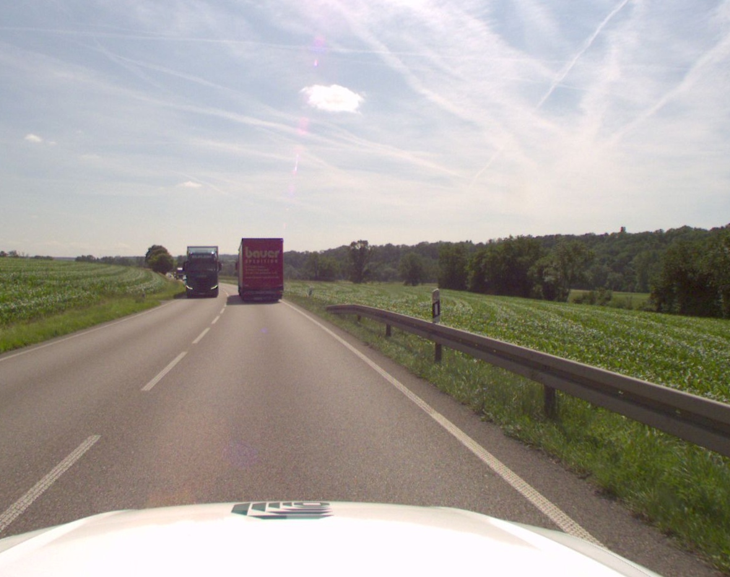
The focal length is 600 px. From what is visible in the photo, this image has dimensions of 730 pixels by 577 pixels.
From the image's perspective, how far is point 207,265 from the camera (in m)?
48.0

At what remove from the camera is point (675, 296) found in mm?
85254

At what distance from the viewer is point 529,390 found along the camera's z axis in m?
6.79

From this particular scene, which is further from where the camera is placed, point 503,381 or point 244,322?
point 244,322

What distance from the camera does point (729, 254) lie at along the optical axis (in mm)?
63150

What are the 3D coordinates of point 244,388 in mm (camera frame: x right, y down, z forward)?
(-1728, 1365, 8163)

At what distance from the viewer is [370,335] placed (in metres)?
14.1

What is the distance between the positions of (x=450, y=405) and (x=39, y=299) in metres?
26.6

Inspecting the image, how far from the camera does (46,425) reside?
600cm

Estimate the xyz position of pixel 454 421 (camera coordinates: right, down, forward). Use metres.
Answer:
(0.85, 1.36, 6.49)

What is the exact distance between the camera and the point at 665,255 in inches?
3074

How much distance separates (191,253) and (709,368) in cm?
3572

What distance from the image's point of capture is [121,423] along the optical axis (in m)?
6.10

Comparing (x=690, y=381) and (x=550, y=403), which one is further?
(x=690, y=381)

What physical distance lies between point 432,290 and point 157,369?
4827 mm

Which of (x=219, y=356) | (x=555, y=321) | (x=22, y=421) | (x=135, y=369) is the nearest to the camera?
(x=22, y=421)

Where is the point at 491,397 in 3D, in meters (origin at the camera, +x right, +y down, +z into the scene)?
(1.31, 1.18, 6.96)

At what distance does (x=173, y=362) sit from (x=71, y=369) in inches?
69.8

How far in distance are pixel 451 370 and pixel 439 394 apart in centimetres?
92

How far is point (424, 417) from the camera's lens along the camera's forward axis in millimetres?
6545

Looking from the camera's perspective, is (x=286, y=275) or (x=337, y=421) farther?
(x=286, y=275)

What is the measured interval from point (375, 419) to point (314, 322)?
13.7 m

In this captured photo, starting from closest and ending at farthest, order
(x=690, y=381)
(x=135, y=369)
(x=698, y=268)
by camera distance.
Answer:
(x=135, y=369), (x=690, y=381), (x=698, y=268)
